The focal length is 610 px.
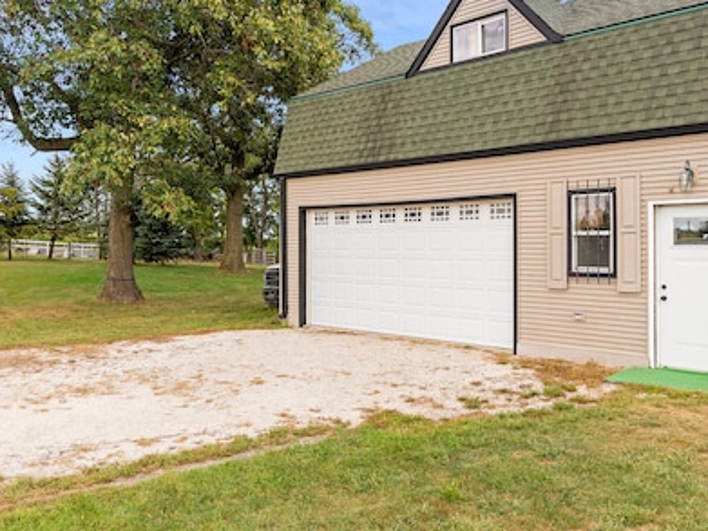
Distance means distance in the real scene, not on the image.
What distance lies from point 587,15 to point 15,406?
30.2 feet

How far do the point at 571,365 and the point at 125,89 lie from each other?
12067 mm

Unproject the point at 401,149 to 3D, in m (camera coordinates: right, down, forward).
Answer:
(0.83, -2.01, 10.31)

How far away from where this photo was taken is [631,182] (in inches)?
294

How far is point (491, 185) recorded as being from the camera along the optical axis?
9.11 metres

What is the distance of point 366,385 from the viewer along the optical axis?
7260 mm

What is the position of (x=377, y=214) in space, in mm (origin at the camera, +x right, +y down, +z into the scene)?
(455, -943, 11084)

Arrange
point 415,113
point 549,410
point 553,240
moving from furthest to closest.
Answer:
point 415,113, point 553,240, point 549,410

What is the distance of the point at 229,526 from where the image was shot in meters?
3.53

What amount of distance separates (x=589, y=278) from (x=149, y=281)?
1746cm

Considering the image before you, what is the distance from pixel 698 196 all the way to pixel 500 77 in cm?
359

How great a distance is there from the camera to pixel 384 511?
3639mm

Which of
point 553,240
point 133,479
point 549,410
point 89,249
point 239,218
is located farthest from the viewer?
point 89,249

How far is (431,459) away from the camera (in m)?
4.49

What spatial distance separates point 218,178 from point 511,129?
10.5m

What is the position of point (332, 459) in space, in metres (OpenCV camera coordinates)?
(-0.14, 1.40, 4.59)

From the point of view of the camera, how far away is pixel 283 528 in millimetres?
3483

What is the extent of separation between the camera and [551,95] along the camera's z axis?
8.40 metres

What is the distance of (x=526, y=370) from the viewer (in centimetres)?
779

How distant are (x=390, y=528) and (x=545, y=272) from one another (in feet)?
19.1

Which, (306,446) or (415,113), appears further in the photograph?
(415,113)

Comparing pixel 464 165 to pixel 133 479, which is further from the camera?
pixel 464 165

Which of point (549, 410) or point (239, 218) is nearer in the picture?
point (549, 410)
